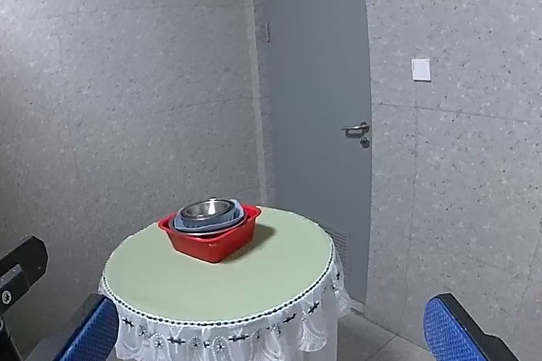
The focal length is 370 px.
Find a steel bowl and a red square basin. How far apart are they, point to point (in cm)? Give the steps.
Steel bowl: pixel (208, 208), depth ≈ 89.5 cm
Red square basin: pixel (211, 244), depth ≈ 79.3 cm
Difference across the image ≈ 7.7 cm
Depth difference = 89.5 − 79.3 = 10.2 cm
Distance = √(difference across the image² + depth difference²) = √(7.7² + 10.2²) = 12.8 cm
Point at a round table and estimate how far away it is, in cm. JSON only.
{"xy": [216, 282], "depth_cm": 74.3}
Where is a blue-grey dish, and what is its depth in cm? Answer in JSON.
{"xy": [237, 215], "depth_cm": 87.4}
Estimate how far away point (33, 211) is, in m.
1.518
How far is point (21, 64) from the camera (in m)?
1.315
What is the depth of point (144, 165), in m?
1.871
